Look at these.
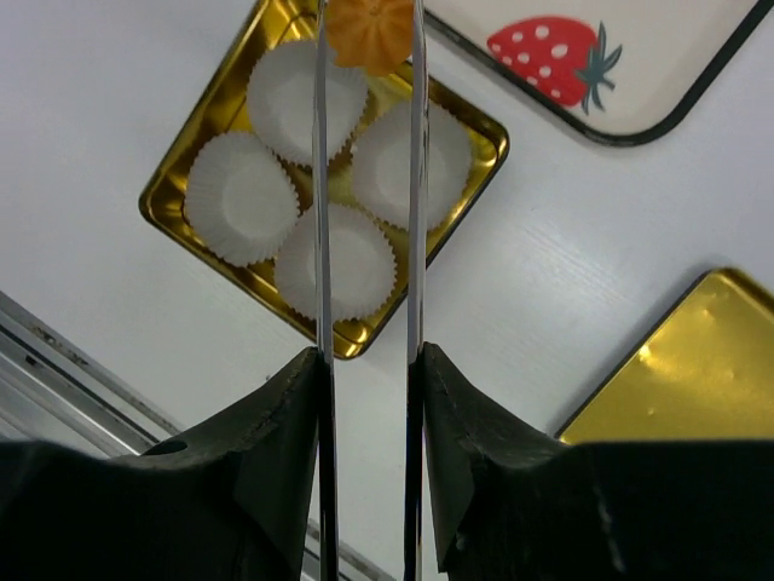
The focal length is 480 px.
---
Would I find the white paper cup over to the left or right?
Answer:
Left.
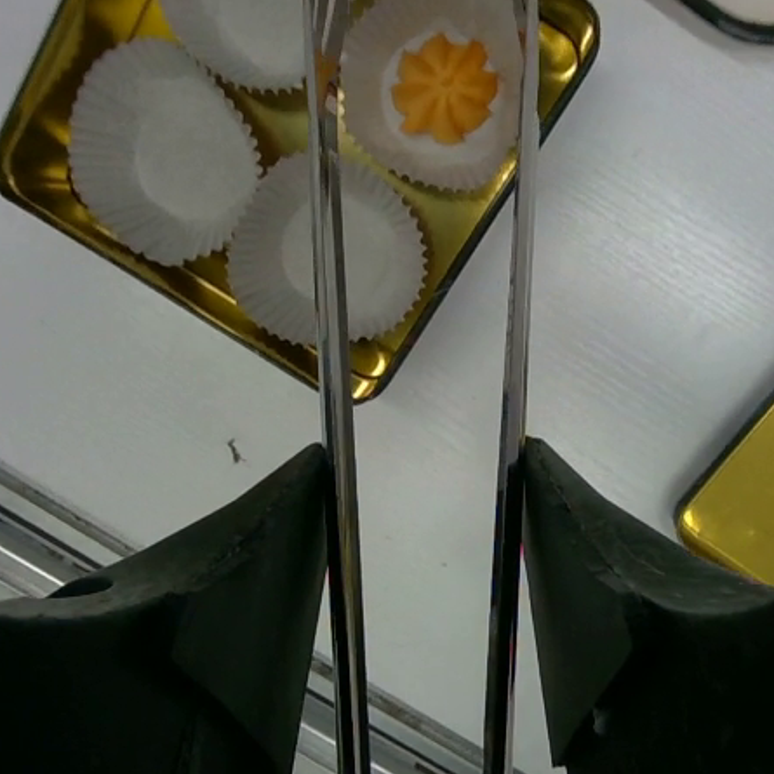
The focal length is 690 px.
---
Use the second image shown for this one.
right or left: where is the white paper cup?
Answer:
Left.
